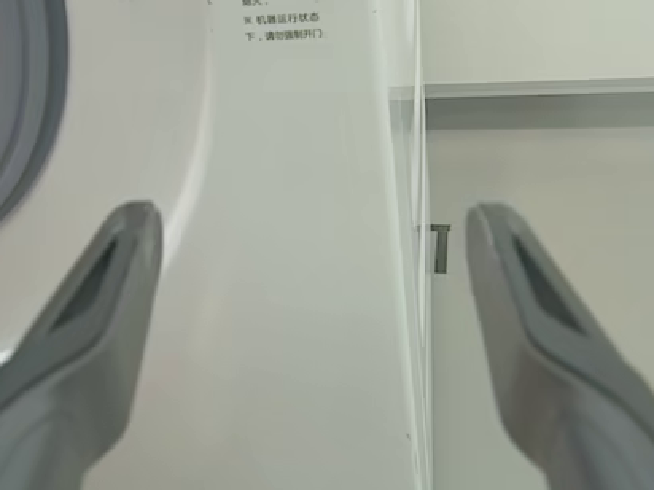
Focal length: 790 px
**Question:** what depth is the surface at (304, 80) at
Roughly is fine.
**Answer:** 272 mm

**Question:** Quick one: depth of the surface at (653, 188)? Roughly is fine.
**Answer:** 862 mm

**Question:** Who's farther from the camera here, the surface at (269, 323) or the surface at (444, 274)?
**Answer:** the surface at (444, 274)

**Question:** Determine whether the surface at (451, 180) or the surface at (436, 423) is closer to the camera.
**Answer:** the surface at (436, 423)

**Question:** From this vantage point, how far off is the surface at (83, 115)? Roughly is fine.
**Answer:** 311 mm

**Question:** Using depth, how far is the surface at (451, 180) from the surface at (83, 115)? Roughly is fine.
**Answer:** 640 mm

